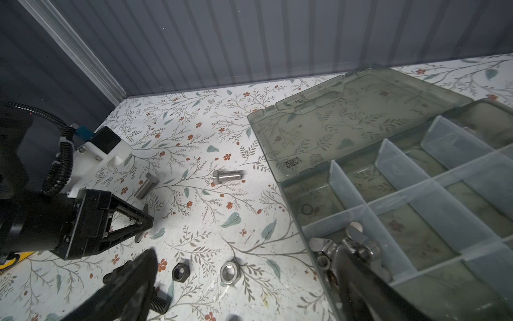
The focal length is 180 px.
Q: Which would be closer to the fingertips, the containers at <399, 164> or the silver nut at <230, 273>?
A: silver nut
